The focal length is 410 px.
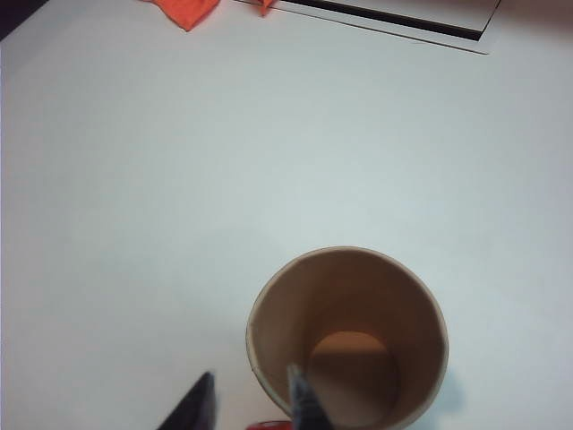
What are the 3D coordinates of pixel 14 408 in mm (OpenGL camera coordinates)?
(-176, -124, -257)

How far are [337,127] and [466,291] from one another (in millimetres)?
166

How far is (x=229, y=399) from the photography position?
0.242m

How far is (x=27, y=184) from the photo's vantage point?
1.193 ft

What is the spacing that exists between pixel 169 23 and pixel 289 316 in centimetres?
40.4

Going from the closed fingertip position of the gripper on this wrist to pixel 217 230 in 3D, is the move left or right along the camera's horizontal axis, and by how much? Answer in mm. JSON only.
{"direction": "left", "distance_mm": 47}

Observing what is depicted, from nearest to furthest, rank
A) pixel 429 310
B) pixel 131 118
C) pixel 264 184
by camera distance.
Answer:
pixel 429 310
pixel 264 184
pixel 131 118

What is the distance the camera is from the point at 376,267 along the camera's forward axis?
0.585 ft

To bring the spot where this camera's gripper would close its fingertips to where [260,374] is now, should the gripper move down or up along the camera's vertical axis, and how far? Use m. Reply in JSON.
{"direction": "down", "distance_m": 0.024}

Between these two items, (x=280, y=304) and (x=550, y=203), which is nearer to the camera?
(x=280, y=304)

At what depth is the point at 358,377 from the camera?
0.231m

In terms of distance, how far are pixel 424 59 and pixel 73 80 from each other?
0.360 meters

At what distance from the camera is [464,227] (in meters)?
0.278

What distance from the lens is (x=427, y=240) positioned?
10.90 inches

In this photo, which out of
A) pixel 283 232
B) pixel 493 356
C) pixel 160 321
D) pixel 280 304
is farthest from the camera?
pixel 283 232

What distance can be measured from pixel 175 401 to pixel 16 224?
213mm

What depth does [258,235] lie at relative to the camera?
0.299 meters

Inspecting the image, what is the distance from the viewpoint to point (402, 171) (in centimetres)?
31.0

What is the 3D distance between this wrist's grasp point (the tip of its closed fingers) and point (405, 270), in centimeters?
9.2

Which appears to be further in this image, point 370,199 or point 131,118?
point 131,118

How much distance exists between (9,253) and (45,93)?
0.195 metres

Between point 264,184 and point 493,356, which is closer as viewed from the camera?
point 493,356

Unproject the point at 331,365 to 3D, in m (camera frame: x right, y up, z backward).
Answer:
(0.023, -0.088, -0.237)

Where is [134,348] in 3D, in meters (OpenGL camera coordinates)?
(-0.103, -0.088, -0.267)

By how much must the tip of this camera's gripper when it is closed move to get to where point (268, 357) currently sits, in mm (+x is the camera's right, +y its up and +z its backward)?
(-1, -24, -78)

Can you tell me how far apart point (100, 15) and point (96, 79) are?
127 millimetres

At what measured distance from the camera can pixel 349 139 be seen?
33.5 cm
